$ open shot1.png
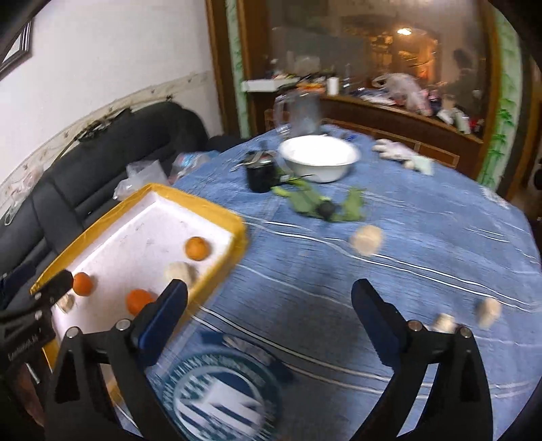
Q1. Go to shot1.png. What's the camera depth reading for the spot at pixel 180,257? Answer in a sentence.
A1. It's roughly 241 mm from the lens.

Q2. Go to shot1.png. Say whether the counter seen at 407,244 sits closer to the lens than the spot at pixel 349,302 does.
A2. no

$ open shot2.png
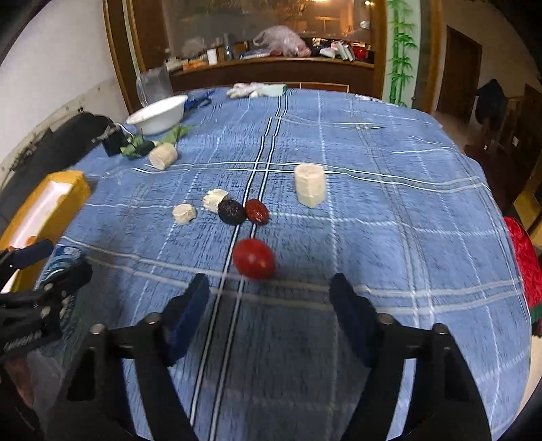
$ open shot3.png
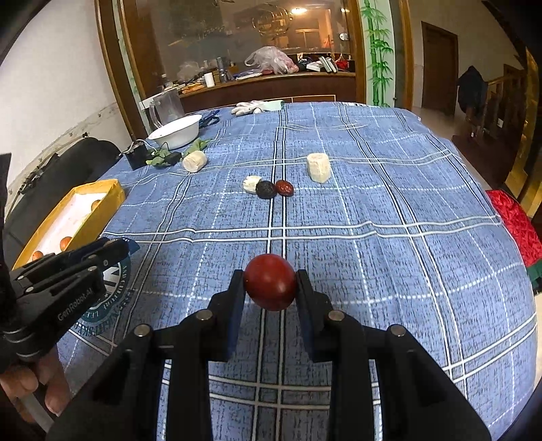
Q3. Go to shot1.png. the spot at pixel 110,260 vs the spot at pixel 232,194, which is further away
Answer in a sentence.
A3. It's the spot at pixel 232,194.

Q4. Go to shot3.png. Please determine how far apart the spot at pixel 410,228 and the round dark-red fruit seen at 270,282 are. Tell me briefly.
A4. 167 mm

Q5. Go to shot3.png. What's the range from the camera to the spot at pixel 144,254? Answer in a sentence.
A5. The camera is 208 mm from the spot at pixel 144,254.

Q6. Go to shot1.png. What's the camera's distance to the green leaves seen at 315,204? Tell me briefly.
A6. Depth: 276 mm.

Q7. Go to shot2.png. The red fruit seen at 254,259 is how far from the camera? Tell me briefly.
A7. Close to 130 mm.

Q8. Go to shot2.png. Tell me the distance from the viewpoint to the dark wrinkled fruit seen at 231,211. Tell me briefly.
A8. Roughly 170 mm from the viewpoint.

